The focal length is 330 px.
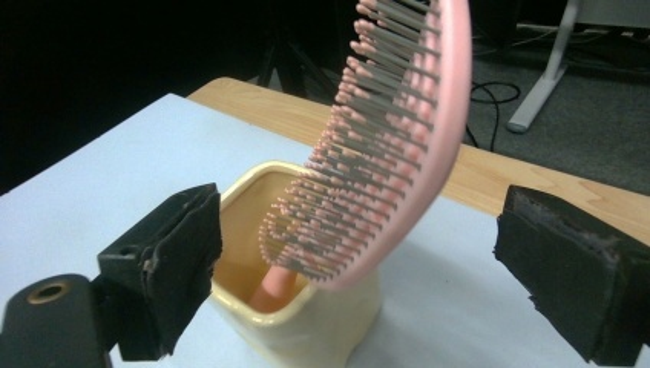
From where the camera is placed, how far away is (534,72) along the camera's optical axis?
4.752 feet

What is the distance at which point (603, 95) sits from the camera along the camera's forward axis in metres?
1.277

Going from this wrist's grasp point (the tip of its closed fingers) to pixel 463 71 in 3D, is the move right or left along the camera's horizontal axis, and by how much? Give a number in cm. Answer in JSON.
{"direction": "right", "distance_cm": 2.2}

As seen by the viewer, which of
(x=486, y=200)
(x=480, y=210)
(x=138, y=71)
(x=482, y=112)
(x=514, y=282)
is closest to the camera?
(x=514, y=282)

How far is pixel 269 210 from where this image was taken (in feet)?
0.704

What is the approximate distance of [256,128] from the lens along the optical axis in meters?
0.422

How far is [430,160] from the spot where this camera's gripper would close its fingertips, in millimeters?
39

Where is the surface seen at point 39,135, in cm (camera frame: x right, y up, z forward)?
(-82.4, 13.8, 95.5)

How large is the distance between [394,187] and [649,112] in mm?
1587

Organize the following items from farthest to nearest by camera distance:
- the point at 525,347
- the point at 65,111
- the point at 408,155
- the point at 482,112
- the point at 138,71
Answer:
the point at 482,112 → the point at 138,71 → the point at 65,111 → the point at 525,347 → the point at 408,155

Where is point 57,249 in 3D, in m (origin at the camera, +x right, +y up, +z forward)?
(-0.269, -0.066, 0.334)

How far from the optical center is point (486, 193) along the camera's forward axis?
1.031ft

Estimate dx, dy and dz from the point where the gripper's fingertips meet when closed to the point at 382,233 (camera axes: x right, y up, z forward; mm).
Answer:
(8, -8, -16)

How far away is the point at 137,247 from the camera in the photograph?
0.199 feet

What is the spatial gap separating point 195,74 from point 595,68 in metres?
1.647

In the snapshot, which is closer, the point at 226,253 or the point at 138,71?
the point at 226,253

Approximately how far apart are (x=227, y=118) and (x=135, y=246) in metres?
0.411

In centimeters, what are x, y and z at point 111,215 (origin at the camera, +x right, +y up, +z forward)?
(-22.8, -3.4, 35.5)

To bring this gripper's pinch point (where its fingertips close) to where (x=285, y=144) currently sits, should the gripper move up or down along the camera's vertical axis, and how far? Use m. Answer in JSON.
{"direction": "up", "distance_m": 0.051}

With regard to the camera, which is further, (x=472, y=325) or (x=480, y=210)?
(x=480, y=210)

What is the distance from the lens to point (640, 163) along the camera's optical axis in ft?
3.389

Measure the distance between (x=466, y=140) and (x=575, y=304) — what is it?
1.288 metres

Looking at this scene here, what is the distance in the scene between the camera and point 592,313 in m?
0.064

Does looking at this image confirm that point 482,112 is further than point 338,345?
Yes

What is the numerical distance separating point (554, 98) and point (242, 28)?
4.209 feet

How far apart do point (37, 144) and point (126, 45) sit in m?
0.396

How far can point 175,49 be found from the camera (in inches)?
46.25
